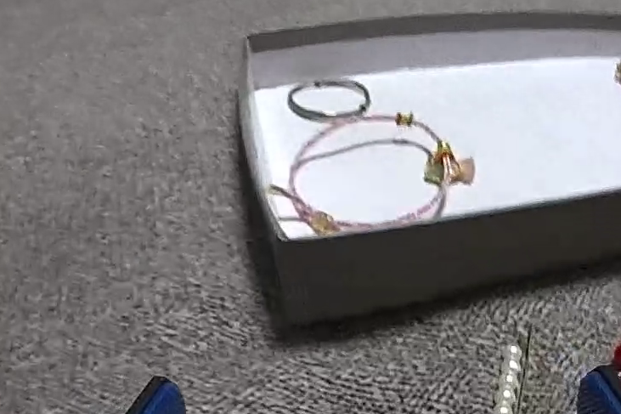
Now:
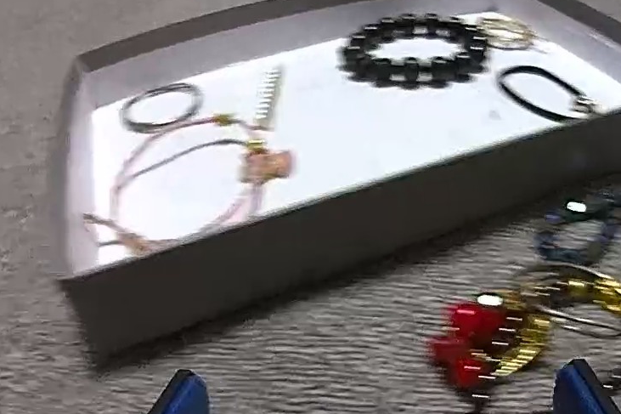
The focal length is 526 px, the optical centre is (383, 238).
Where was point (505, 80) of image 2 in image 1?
out of view
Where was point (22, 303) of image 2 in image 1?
[190, 264]
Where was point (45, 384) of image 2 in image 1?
[220, 347]
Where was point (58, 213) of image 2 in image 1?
[257, 178]
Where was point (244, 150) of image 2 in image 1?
[424, 151]
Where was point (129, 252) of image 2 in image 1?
[318, 229]
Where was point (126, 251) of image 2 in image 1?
[312, 228]
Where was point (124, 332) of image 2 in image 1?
[319, 306]
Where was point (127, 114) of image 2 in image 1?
[294, 100]
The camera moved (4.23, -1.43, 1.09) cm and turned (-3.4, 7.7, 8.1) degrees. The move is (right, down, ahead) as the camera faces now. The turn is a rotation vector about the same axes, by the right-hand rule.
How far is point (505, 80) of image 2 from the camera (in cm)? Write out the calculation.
Same point in image 1: out of view, so can't triangulate
Depth ≈ 27.7 cm
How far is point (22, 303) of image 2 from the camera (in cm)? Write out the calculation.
Same point in image 1: (190, 264)
Lens distortion: too large to triangulate
Depth ≈ 16.3 cm
